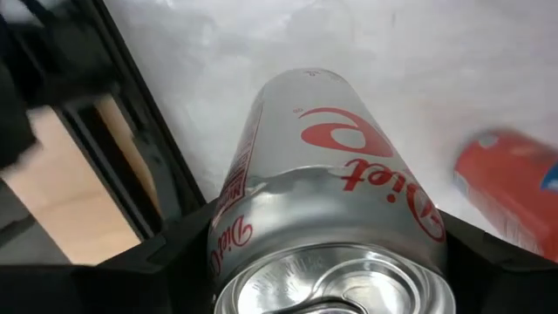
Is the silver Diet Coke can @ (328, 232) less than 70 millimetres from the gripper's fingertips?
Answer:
Yep
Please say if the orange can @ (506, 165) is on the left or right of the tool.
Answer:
Right
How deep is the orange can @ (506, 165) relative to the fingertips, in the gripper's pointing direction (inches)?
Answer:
3.1 inches
